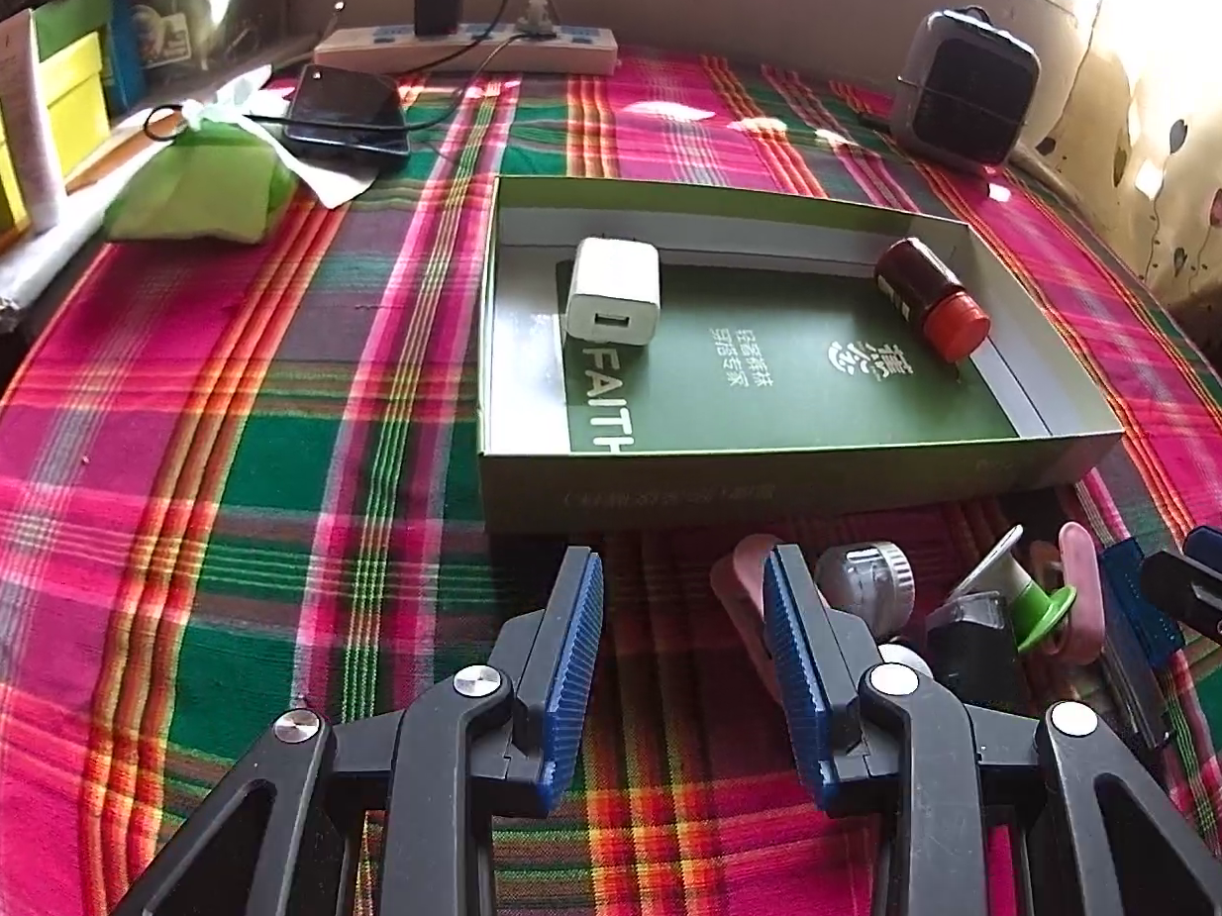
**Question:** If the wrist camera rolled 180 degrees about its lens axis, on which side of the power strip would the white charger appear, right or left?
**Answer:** Left.

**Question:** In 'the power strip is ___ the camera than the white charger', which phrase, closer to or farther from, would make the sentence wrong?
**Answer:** Closer to.

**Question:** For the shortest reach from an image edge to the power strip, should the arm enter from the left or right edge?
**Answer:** Left.

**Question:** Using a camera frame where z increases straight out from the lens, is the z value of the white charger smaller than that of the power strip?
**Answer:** Yes.

